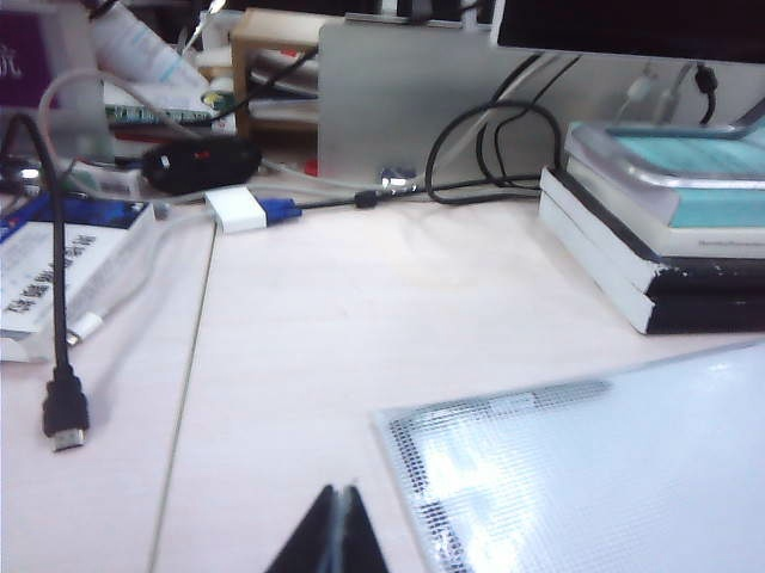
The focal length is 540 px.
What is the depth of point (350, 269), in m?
0.45
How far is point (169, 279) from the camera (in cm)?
40.7
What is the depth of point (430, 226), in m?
0.53
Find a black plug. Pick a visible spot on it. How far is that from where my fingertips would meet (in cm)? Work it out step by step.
Where the fingertips would meet: pixel (339, 505), depth ≈ 9.5 cm
Black plug: pixel (65, 406), depth ≈ 27.8 cm
Ahead = object depth - fingertip depth = 27.8 - 9.5 = 18.3 cm
Right of the fingertips ≈ -15.8 cm
Down from the fingertips ≈ 2.3 cm
Total distance = √(ahead² + right² + down²) = √(18.3² + (-15.8)² + 2.3²) = 24.3 cm
